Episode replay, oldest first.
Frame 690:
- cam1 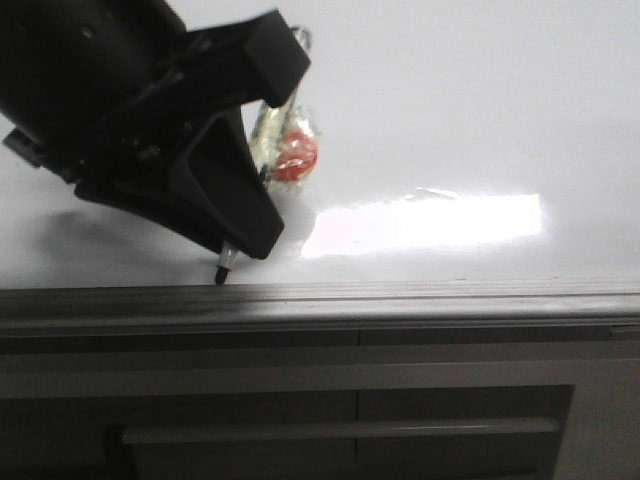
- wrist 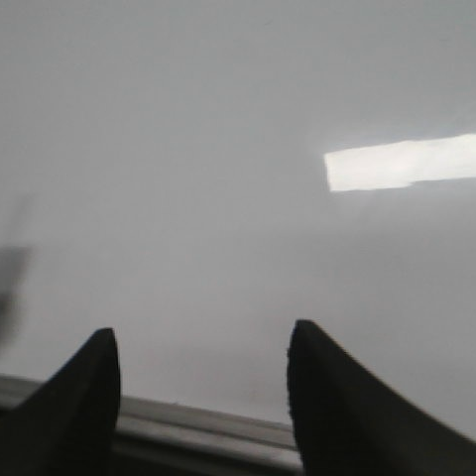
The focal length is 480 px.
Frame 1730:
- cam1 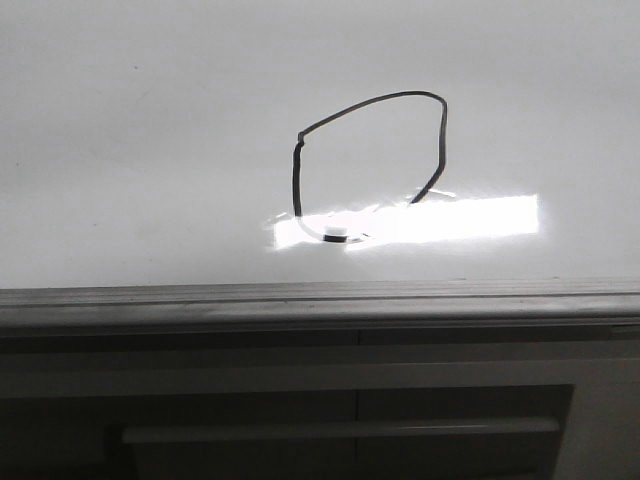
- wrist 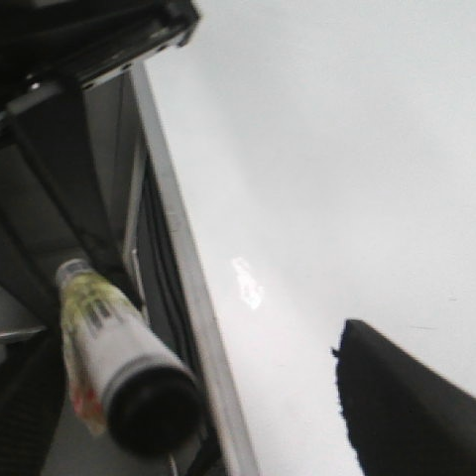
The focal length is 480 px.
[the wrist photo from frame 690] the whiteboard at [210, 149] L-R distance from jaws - right: 6 millimeters
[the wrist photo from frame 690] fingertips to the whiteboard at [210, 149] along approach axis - 206 millimeters
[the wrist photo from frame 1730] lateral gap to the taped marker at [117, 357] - left: 17 millimeters
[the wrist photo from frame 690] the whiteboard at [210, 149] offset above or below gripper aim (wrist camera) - up: 10 millimeters
